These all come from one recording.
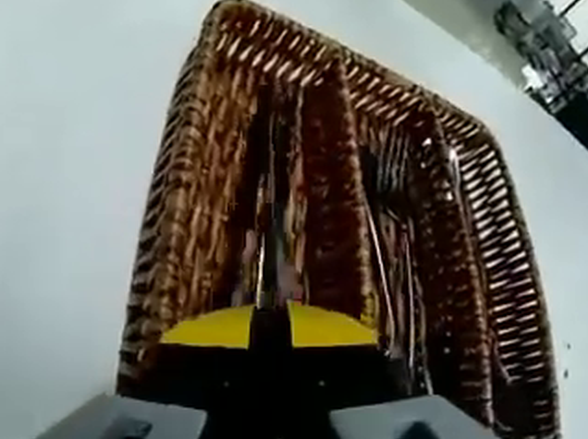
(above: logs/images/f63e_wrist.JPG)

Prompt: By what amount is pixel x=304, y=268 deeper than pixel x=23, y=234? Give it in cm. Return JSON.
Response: {"result_cm": 6.4}

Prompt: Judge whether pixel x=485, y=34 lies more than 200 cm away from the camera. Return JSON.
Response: {"result": true}

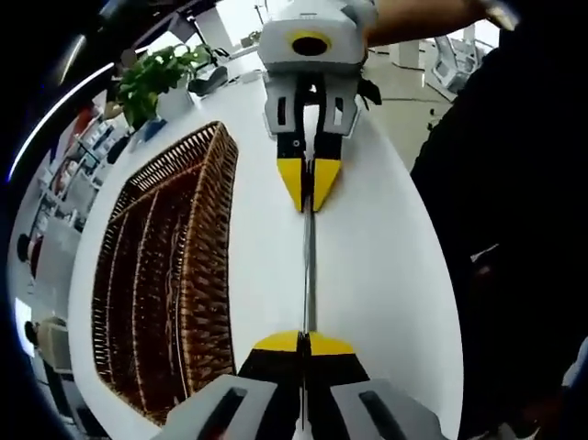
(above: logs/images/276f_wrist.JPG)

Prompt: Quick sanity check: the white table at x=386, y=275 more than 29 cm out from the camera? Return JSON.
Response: {"result": false}

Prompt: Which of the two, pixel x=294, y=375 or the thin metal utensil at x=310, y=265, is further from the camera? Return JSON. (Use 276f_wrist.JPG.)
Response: {"result": "thin metal utensil at x=310, y=265"}

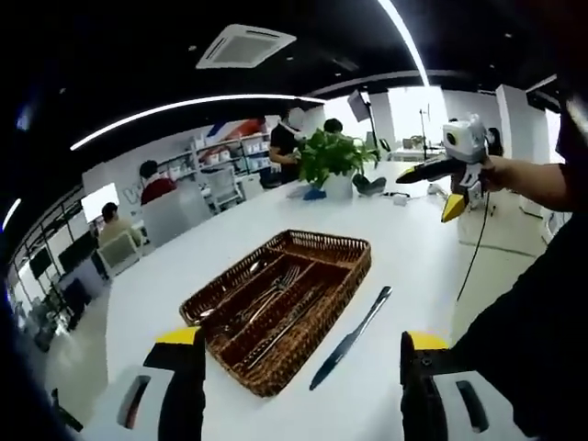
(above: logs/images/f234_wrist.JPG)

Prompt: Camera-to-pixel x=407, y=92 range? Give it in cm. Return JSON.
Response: {"result_cm": 307.6}

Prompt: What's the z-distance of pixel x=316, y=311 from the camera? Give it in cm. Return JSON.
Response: {"result_cm": 32.0}

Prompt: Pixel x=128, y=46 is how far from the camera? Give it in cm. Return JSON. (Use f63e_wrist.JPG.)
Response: {"result_cm": 20.5}

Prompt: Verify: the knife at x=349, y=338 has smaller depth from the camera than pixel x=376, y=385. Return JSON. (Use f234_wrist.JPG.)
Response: {"result": false}

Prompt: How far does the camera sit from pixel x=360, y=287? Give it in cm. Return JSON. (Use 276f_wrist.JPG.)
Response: {"result_cm": 13.7}

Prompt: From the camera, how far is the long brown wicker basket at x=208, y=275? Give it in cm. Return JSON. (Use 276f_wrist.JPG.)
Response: {"result_cm": 13.9}

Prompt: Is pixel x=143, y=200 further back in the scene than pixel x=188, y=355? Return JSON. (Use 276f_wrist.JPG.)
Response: {"result": true}

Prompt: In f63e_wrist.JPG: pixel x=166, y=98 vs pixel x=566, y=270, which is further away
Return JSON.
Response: {"result": "pixel x=566, y=270"}

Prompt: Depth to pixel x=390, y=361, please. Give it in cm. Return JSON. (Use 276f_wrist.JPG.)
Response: {"result_cm": 10.8}

